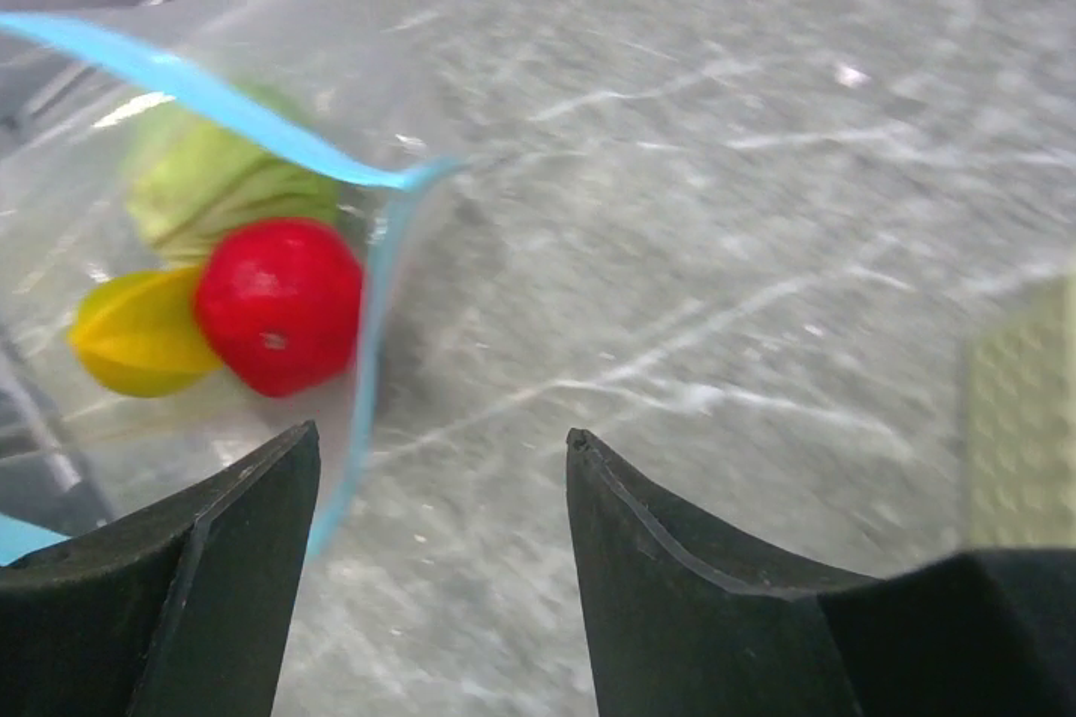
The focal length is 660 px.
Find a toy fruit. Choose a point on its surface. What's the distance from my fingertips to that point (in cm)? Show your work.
Where the fingertips would meet: pixel (438, 440), depth: about 14.9 cm
Toy fruit: pixel (281, 285), depth: about 24.0 cm
Ahead = object depth - fingertip depth = 24.0 - 14.9 = 9.1 cm
Right of the fingertips: about -6.2 cm
Down from the fingertips: about -4.6 cm
Total distance = sqrt(ahead^2 + right^2 + down^2) = sqrt(9.1^2 + (-6.2)^2 + (-4.6)^2) = 11.9 cm
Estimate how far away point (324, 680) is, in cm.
30.7
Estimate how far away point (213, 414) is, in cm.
34.7
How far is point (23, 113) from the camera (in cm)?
42.0
